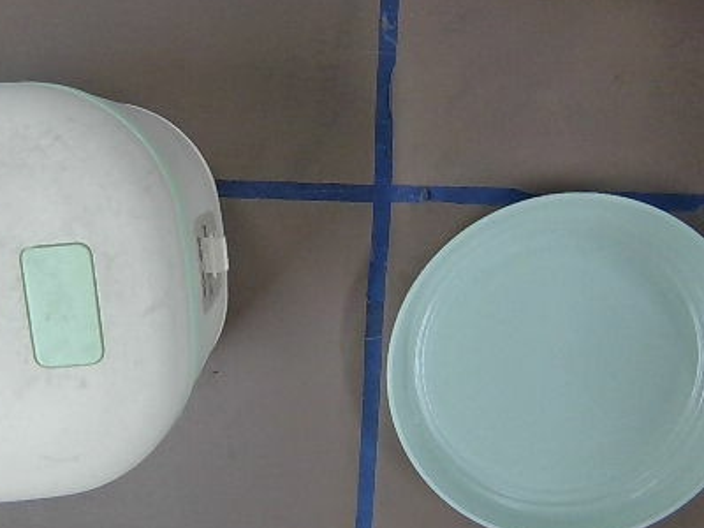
Relative to the camera, the spot at (414, 291) sits at a depth of 0.46 m.
Comparing the spot at (36, 451) with the spot at (301, 30), the object at greater depth is the spot at (301, 30).
Looking at the spot at (426, 479) and the spot at (32, 481), the camera sits closer to the spot at (32, 481).
The spot at (384, 247) has a depth from the camera of 0.48 m.
Along the camera's viewing axis, the spot at (389, 442) is 0.49 m out.
In the real scene, the spot at (384, 247) and the spot at (414, 291) are separated by 0.04 m, point to point.
